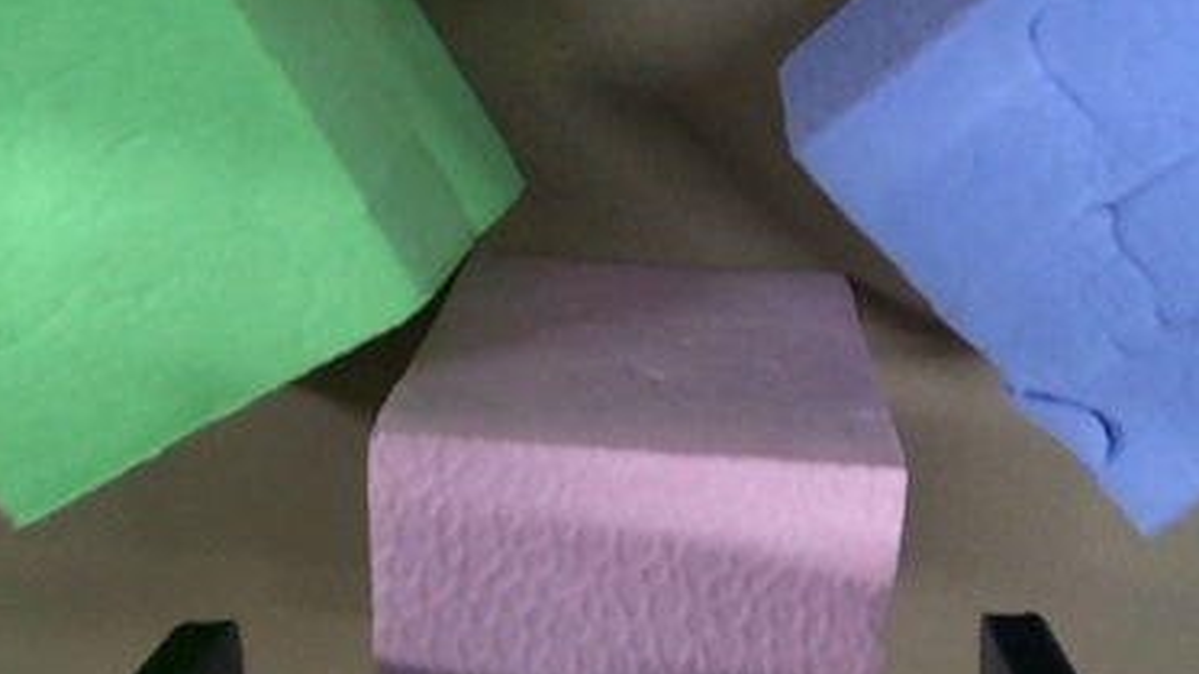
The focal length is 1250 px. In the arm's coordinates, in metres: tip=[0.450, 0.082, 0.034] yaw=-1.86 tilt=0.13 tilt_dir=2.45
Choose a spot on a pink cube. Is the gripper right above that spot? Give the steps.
Pink cube: pixel (633, 533)
Where the gripper would land: (614, 633)
Gap right in the image ≈ 0.006 m
Gap up in the image ≈ 0.027 m
Image right, in the arm's axes = (cos(yaw), sin(yaw)) = (cos(-1.86), sin(-1.86)) = (-0.285, -0.958)
Image up, in the arm's axes = (-sin(yaw), cos(yaw)) = (0.958, -0.285)
Move = gap right · image right + gap up · image up = 0.006 · (-0.285, -0.958) + 0.027 · (0.958, -0.285) = (0.024, -0.013) m
Goal = tip + move = (0.450, 0.082) + (0.024, -0.013) = (0.474, 0.069) m
Length of the move = √(0.024² + (-0.013)²) = 0.027 m
Lined up (within 0.02 m)? 0.027 ≥ 0.02, so no
